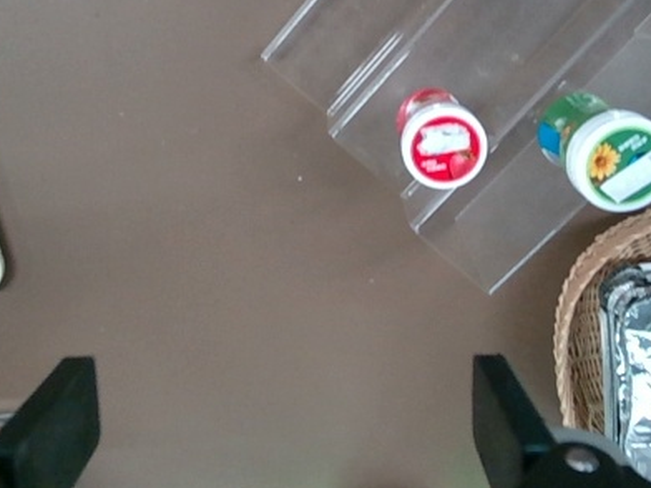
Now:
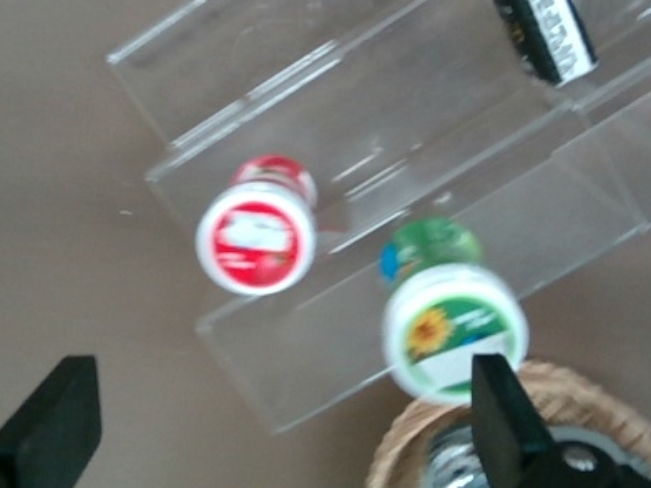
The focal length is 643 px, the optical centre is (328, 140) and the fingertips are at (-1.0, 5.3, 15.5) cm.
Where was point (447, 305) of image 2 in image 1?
[611, 139]
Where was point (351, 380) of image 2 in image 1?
[533, 241]
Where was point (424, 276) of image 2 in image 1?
[587, 125]
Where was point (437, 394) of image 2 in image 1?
[620, 205]
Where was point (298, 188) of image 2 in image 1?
[457, 104]
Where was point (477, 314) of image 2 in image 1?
[634, 139]
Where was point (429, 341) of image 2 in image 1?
[605, 168]
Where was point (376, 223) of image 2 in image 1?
[513, 120]
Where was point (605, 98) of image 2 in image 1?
out of view
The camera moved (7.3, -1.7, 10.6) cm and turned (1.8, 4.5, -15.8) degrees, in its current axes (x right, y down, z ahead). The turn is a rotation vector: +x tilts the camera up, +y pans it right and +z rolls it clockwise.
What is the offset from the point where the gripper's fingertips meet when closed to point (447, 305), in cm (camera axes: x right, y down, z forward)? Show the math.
In image 1: (611, 139)
Lens distortion: small
Corrected for the turn = (611, 139) rotated by (-1.8, -4.5, 15.8) degrees = (541, 227)
Disparity in x = 541 − 447 = 94 px
Pixels from centre = 541 − 328 = 213 px
Depth = (focal length × move right − pixels from centre × move ahead) / disparity = (643 × 7.3 − 213 × 10.6) / 94 = (4693.9 − 2257.8) / 94 = 2436.1 / 94 = 25.9 cm
Right of the camera = (x − centre x) × depth / focal length = (447 − 328) × 25.9 / 643 = 4.8 cm
Down from the camera = (y − centre y) × depth / focal length = (305 − 140) × 25.9 / 643 = 6.6 cm
From the fingertips = (right, down, depth) − fingertips = (4.8, 6.6, 25.9) − (-1.0, 5.3, 15.5) = (5.8, 1.3, 10.4) cm
If I closed now, would that point be between the fingertips? no
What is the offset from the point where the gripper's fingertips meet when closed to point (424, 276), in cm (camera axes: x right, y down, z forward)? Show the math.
In image 1: (587, 125)
Lens distortion: small
Corrected for the turn = (587, 125) rotated by (-1.8, -4.5, 15.8) degrees = (523, 208)
Disparity in x = 523 − 424 = 99 px
Pixels from centre = 523 − 328 = 195 px
Depth = (focal length × move right − pixels from centre × move ahead) / disparity = (643 × 7.3 − 195 × 10.6) / 99 = (4693.9 − 2067) / 99 = 2626.9 / 99 = 26.5 cm
Right of the camera = (x − centre x) × depth / focal length = (424 − 328) × 26.5 / 643 = 4.0 cm
Down from the camera = (y − centre y) × depth / focal length = (276 − 140) × 26.5 / 643 = 5.6 cm
From the fingertips = (right, down, depth) − fingertips = (4.0, 5.6, 26.5) − (-1.0, 5.3, 15.5) = (5.0, 0.3, 11.0) cm
If I closed now, would that point be between the fingertips? no
